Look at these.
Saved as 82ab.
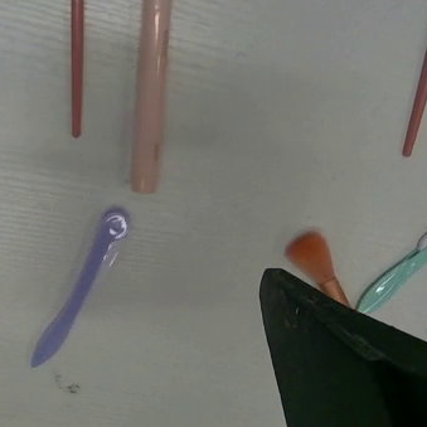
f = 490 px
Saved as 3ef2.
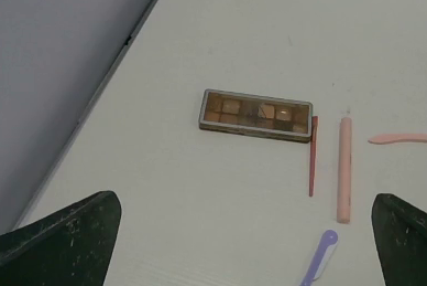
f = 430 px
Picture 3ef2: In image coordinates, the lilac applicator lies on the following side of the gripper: right.
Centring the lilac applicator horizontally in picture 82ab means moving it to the right.
